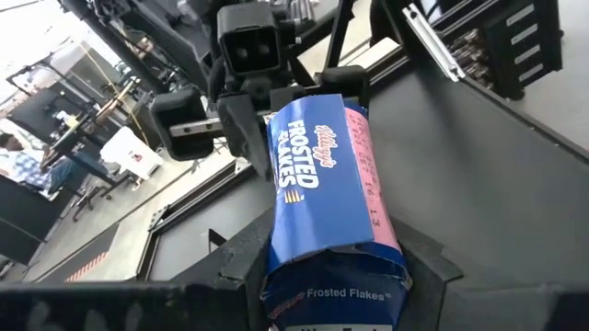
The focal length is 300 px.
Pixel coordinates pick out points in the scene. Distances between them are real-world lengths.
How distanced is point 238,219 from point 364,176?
52.2 centimetres

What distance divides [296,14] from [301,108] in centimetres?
97.6

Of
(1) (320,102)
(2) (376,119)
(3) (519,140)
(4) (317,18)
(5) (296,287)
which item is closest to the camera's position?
(5) (296,287)

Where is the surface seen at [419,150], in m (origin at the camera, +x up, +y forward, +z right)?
(0.026, 0.426, 0.175)

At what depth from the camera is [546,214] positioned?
283 mm

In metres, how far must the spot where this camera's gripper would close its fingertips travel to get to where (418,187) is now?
0.316

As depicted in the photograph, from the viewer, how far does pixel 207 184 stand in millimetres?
731

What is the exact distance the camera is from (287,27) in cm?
24.4

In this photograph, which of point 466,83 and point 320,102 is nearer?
point 320,102

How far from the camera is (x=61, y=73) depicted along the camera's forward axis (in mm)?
4162

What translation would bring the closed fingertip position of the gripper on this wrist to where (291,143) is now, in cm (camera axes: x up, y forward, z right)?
(2.7, -1.8, -1.2)

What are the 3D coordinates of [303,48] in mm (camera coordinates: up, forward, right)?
(386, 955, 20)

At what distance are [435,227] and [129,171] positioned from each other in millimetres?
4602

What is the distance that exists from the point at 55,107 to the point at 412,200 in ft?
15.509

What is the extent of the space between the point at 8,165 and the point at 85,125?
4.509 ft

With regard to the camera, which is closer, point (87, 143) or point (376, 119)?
point (376, 119)

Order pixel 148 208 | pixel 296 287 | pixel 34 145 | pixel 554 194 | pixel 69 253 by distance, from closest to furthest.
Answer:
pixel 296 287 < pixel 554 194 < pixel 148 208 < pixel 69 253 < pixel 34 145

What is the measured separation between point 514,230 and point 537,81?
489 mm

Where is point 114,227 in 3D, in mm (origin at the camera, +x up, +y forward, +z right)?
(-701, 3492, -2157)

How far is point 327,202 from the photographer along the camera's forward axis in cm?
7.6

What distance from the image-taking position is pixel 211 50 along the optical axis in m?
0.293

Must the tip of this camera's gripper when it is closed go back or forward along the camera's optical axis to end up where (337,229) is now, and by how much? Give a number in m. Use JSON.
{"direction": "back", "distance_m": 0.039}

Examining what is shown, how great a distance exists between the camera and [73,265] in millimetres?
3463

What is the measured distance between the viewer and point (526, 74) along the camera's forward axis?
1.939ft

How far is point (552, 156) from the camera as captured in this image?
1.025 ft

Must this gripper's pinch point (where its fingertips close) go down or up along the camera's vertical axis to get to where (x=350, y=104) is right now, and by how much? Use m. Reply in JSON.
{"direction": "up", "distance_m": 0.042}

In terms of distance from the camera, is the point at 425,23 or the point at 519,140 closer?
the point at 519,140
